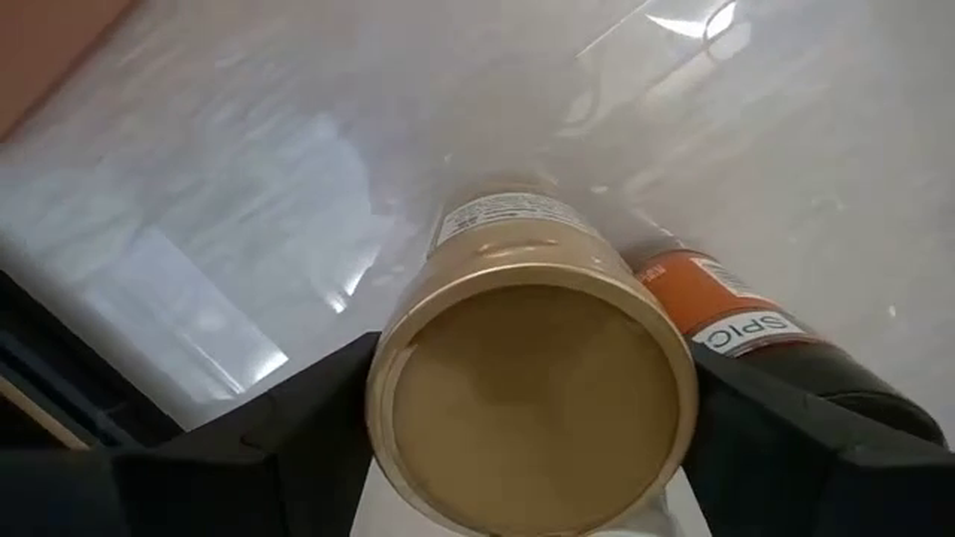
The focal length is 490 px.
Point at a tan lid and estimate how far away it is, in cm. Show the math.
Pixel: (534, 410)
Endpoints: (393, 410), (679, 410)
Span in the image = 679 - 393 = 286 px
Actual span: about 5.1 cm
Depth = focal length * actual span / span in the image = 490 * 5.1 / 286 = 8.7 cm
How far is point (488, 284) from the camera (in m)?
0.078
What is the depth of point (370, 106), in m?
0.175
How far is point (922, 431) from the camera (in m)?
0.091
